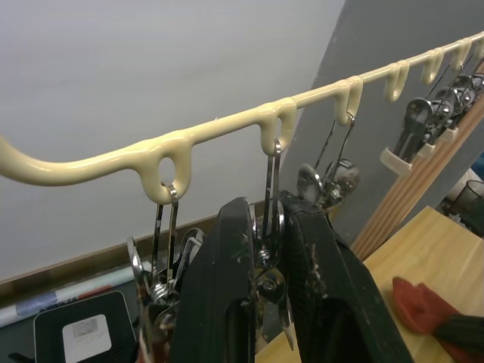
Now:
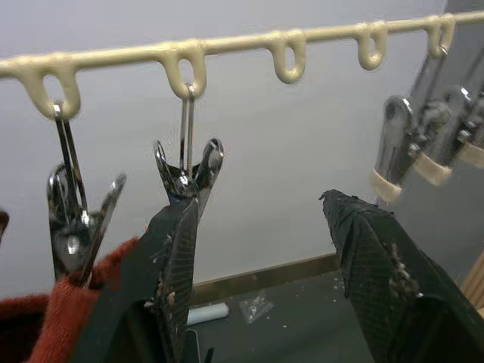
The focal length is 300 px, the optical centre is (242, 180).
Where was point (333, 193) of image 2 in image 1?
on the gripper
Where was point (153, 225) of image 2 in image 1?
on the gripper
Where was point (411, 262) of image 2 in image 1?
on the gripper
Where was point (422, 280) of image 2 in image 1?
on the gripper
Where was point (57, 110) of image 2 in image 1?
moved
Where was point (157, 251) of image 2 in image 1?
on the gripper
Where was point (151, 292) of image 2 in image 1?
on the gripper
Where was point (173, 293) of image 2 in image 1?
on the gripper
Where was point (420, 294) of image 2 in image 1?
on the gripper
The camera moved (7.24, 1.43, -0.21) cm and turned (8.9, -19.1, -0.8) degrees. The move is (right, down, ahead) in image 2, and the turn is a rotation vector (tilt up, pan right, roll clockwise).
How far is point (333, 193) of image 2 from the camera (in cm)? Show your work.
Same point in image 1: it moves with the camera, so can't triangulate
Depth by eye ~ 10.9 cm
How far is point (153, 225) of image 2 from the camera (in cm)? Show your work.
Same point in image 1: it moves with the camera, so can't triangulate
Depth by eye ~ 7.9 cm
